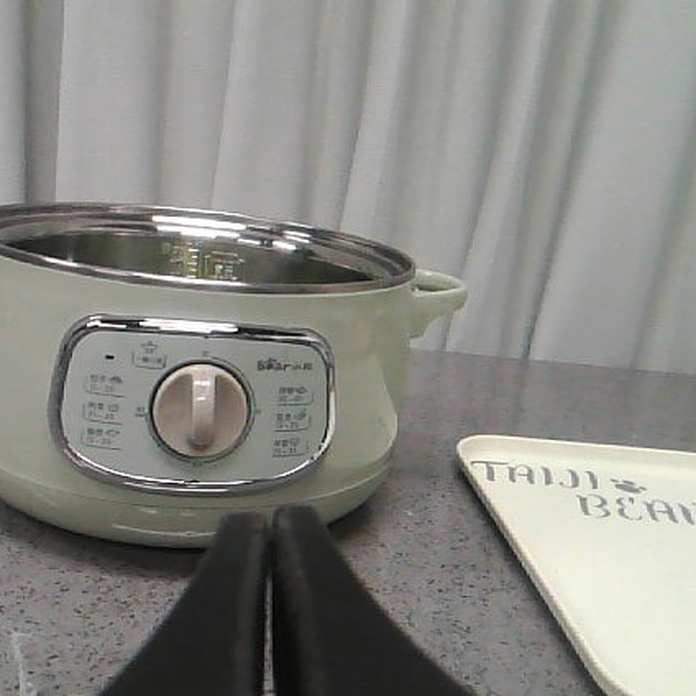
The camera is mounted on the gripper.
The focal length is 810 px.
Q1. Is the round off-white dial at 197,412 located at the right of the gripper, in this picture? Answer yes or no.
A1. no

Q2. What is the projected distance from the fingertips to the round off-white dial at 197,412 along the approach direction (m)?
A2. approx. 0.187 m

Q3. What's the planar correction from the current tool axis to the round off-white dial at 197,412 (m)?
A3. left 0.022 m, down 0.065 m

